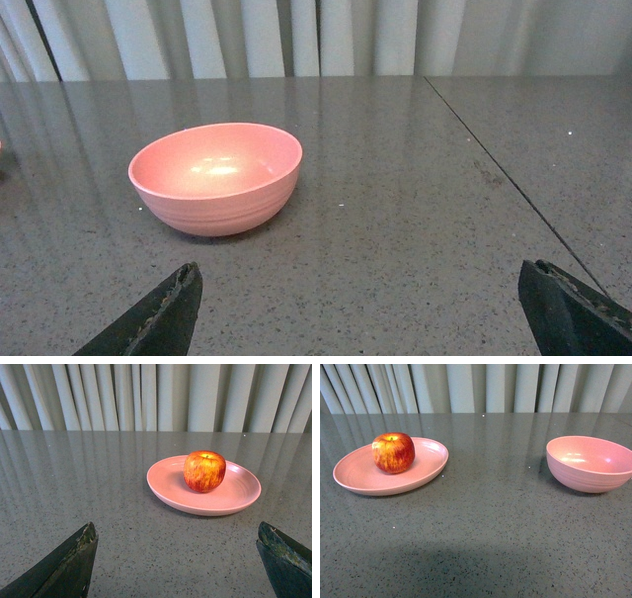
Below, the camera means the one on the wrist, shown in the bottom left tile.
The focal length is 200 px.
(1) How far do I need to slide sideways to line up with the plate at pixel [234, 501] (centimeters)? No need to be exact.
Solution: right by 12
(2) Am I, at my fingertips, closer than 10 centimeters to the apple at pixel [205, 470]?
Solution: no
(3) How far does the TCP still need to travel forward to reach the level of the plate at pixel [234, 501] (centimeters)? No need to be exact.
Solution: 18
